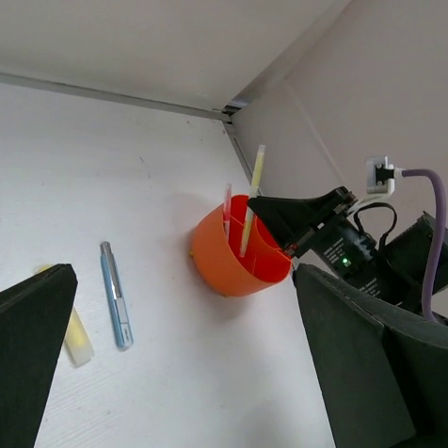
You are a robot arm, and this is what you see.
(1) What's the lateral misalignment of the grey-blue pen @ (x=116, y=296) relative to the jaws (mm)?
Solution: left 99 millimetres
(2) At what distance from the camera does the grey-blue pen @ (x=116, y=296) appear (mm)?
Solution: 469 millimetres
